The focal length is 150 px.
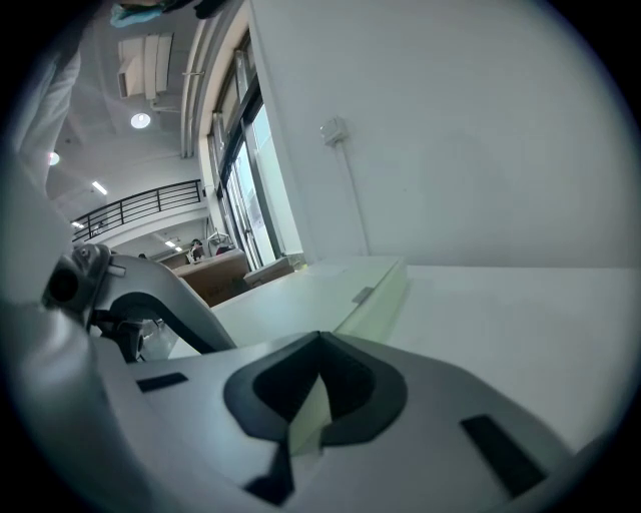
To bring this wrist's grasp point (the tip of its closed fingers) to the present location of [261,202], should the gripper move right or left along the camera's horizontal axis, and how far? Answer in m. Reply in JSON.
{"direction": "left", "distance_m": 0.698}

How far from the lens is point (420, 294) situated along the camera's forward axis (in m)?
0.235

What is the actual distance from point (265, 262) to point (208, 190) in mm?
3068

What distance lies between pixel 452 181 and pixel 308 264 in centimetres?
67.9

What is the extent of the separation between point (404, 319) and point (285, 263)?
712mm

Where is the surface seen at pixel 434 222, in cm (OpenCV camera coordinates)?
(30.0, -9.1, 34.9)

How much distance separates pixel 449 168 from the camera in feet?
0.906

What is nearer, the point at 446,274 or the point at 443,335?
the point at 443,335

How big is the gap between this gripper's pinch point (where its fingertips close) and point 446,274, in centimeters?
30.3

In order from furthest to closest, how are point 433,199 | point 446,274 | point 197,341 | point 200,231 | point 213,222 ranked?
1. point 200,231
2. point 213,222
3. point 433,199
4. point 446,274
5. point 197,341

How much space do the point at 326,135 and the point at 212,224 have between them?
13.688 feet

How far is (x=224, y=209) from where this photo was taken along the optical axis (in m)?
3.381

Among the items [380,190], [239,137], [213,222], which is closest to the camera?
[380,190]

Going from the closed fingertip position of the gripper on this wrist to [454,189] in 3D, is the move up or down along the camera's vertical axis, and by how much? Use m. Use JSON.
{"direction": "up", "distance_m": 0.218}

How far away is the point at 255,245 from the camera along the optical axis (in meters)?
2.254

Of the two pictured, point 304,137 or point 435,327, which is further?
point 304,137

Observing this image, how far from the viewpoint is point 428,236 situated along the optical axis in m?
0.372

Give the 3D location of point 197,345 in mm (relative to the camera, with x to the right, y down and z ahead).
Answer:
(-77, 55, 69)

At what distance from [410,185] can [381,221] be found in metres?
0.143

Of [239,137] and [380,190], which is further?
[239,137]

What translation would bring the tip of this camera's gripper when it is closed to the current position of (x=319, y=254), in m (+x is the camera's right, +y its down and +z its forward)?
(-0.008, -0.060, 0.628)

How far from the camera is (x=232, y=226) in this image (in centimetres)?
283.9

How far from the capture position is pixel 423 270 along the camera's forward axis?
316mm

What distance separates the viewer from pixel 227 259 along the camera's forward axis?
0.792 meters

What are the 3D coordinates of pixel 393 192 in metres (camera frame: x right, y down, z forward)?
(0.209, -0.190, 0.408)

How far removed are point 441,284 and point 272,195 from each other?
5.489ft

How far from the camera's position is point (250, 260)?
260.3 centimetres
